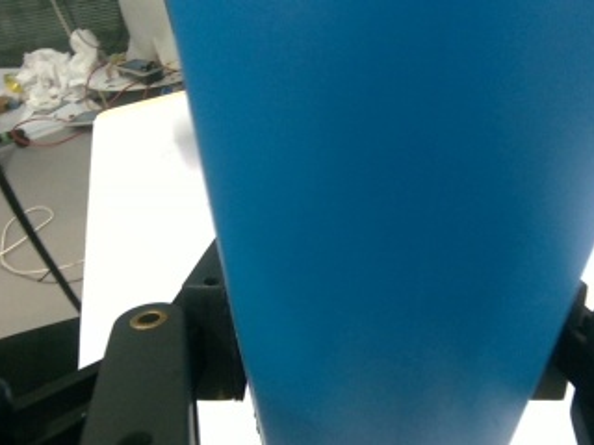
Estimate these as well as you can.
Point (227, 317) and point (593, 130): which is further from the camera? point (227, 317)
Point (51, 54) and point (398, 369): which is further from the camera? point (51, 54)
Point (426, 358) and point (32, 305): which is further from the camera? point (32, 305)
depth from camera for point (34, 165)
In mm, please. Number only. 2499
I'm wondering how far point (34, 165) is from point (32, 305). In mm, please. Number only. 1373
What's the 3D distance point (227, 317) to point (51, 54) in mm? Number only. 3540
